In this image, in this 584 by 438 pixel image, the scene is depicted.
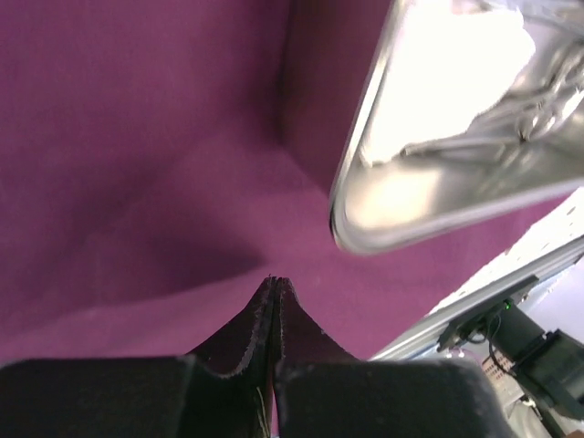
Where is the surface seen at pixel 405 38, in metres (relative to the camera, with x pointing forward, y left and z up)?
(0.117, -0.036, 0.061)

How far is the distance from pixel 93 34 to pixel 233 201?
2.62 inches

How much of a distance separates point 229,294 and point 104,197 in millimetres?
79

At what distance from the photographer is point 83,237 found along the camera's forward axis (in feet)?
0.36

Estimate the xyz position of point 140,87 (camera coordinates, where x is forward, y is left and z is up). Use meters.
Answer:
(0.091, 0.041, 0.035)

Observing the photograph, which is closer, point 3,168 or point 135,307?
point 3,168

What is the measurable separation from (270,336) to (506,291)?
519 millimetres

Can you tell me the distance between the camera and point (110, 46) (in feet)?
0.27

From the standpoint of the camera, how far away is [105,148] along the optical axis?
96mm

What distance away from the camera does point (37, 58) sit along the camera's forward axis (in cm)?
7.7

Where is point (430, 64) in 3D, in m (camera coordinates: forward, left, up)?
(0.129, -0.048, 0.058)

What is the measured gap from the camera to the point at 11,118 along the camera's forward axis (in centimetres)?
8.1

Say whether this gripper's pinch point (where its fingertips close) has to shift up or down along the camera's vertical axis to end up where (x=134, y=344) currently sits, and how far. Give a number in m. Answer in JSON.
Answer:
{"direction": "down", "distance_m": 0.029}

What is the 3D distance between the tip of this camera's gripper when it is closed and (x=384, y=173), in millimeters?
64

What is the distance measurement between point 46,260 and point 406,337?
0.37 m

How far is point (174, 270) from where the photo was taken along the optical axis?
0.14m

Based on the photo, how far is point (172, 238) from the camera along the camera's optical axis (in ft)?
0.42

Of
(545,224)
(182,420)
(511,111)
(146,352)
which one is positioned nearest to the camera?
(182,420)

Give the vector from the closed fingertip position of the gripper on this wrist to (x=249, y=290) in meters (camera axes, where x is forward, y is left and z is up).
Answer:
(0.026, 0.015, -0.009)

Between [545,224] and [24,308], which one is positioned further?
[545,224]

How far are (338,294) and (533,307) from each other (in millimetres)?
715

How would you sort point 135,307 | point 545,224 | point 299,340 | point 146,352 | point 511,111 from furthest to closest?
point 545,224
point 511,111
point 146,352
point 135,307
point 299,340

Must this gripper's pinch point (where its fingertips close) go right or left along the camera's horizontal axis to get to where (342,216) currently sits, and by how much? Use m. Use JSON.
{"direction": "right", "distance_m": 0.020}

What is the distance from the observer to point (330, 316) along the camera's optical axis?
0.24 meters

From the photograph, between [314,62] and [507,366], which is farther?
[507,366]

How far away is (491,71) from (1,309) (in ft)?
0.65

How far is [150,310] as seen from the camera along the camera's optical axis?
0.479 feet
